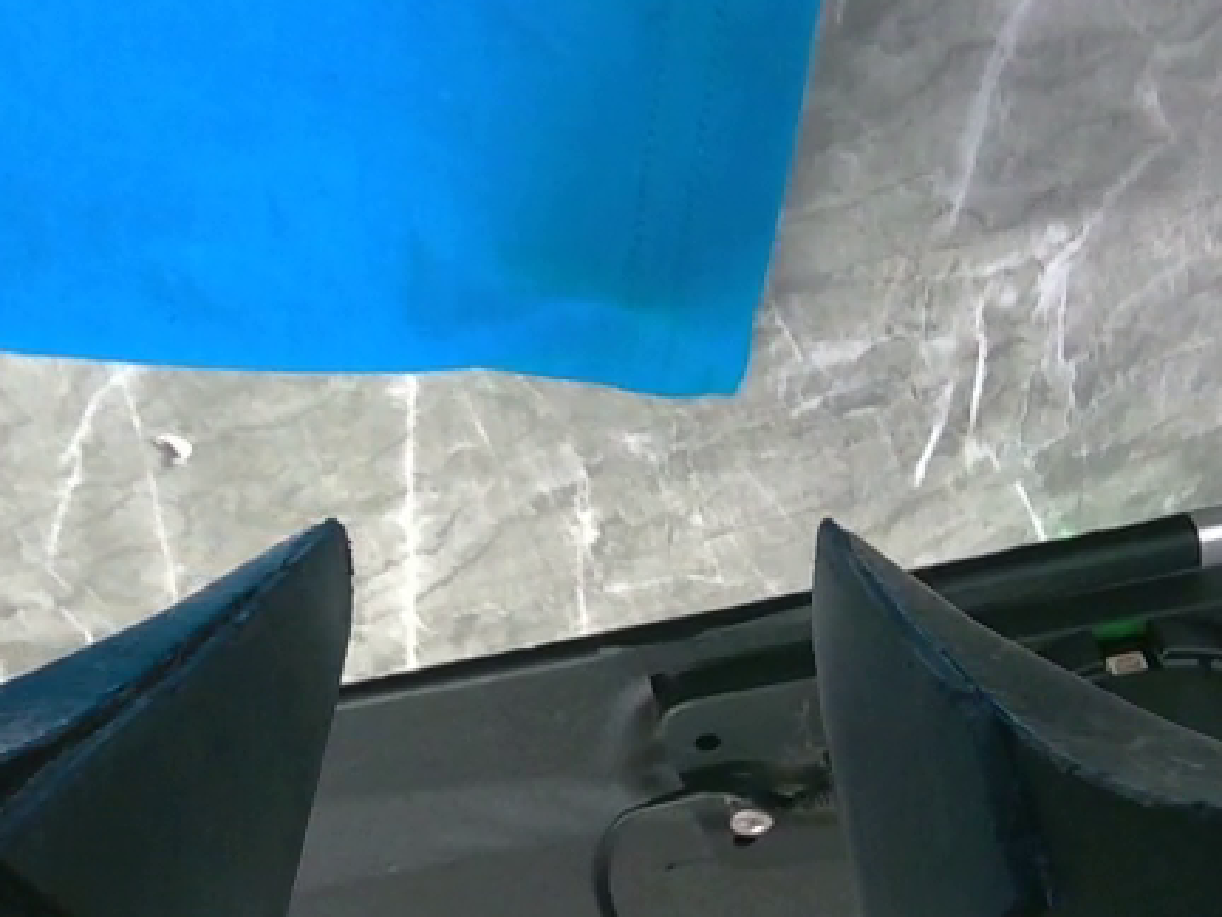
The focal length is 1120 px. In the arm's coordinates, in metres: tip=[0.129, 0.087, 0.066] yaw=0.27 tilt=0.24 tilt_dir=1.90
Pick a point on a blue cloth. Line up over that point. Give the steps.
Blue cloth: at (250, 55)
Going straight down, the gripper lands at: (593, 326)
Offset right in the image ≈ -0.051 m
Offset up in the image ≈ 0.048 m
Image right, in the arm's axes = (cos(yaw), sin(yaw)) = (cos(0.27), sin(0.27)) = (0.964, 0.267)
Image up, in the arm's axes = (-sin(yaw), cos(yaw)) = (-0.267, 0.964)
Move = offset right · image right + offset up · image up = -0.051 · (0.964, 0.267) + 0.048 · (-0.267, 0.964) = (-0.062, 0.033) m
New position = tip + move = (0.129, 0.087) + (-0.062, 0.033) = (0.067, 0.120) m
Distance to move = √((-0.062)² + 0.033²) = 0.070 m
Lined up before moving (within 0.02 m)? 0.070 ≥ 0.02, so no
